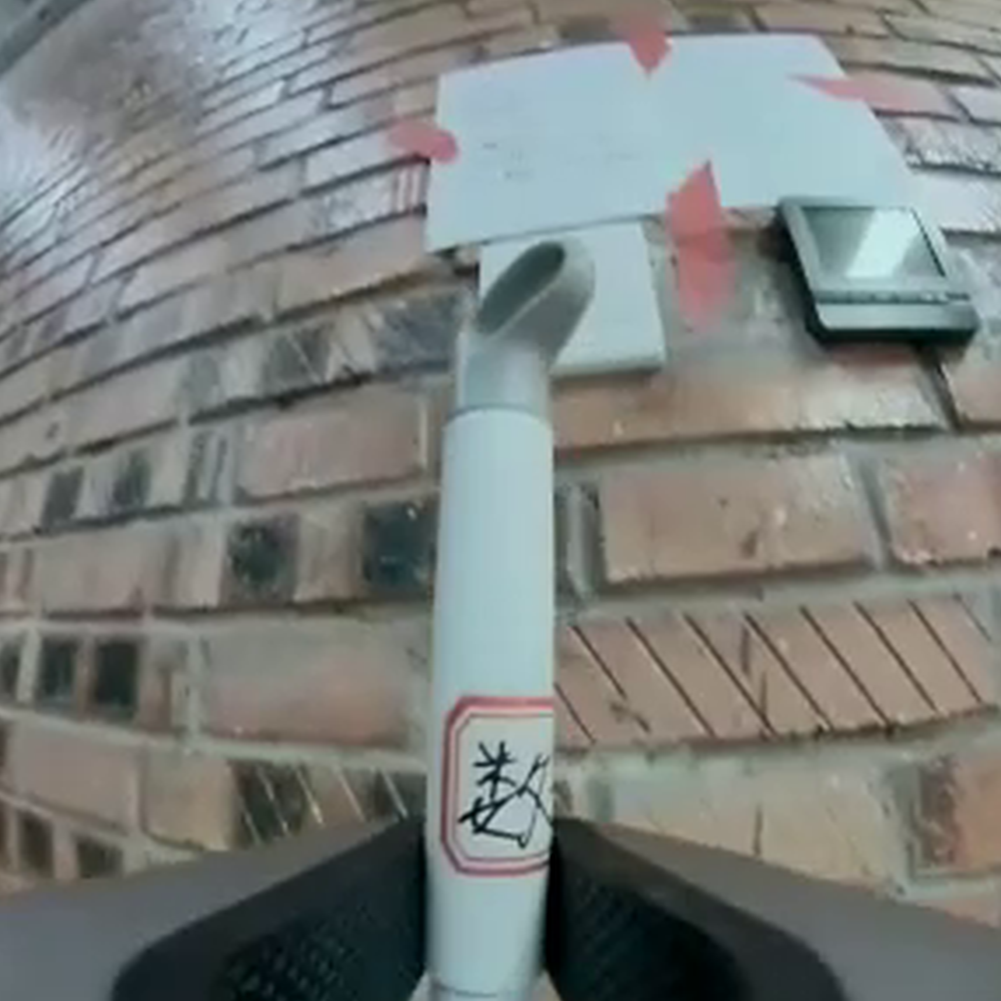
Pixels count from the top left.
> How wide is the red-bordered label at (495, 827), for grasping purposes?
2.1cm.
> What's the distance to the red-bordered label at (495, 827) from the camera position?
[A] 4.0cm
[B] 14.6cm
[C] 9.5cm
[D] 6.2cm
C
